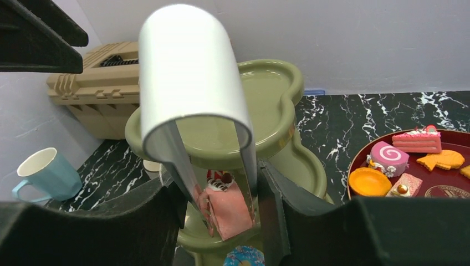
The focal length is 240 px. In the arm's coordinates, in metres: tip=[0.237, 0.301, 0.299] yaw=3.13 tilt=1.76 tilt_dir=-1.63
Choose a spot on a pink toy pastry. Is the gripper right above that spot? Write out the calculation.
Pink toy pastry: pixel (387, 160)
Where the gripper would land: below the picture
Gap right in the picture ≈ 0.218 m
Gap up in the picture ≈ 0.185 m
Picture right, in the arm's axes = (cos(yaw), sin(yaw)) = (cos(3.13), sin(3.13)) = (-1.000, 0.012)
Picture up, in the arm's axes = (-sin(yaw), cos(yaw)) = (-0.012, -1.000)
Move = gap right × picture right + gap up × picture up = 0.218 × (-1.000, 0.012) + 0.185 × (-0.012, -1.000) = (-0.220, -0.182) m
Target = tip + move = (0.237, 0.301) + (-0.220, -0.182) = (0.017, 0.119) m
Length of the move = √((-0.220)² + (-0.182)²) = 0.286 m
Lined up (within 0.02 m)? 0.286 ≥ 0.02, so no
